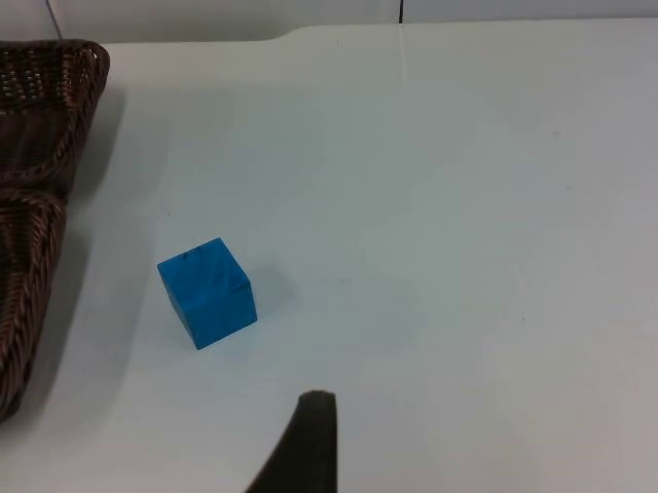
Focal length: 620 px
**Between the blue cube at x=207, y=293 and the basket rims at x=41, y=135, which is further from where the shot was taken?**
Probably the basket rims.

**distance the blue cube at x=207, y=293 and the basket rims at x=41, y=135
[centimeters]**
Approximately 28.1 centimeters.

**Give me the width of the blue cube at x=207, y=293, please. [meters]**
0.053 meters

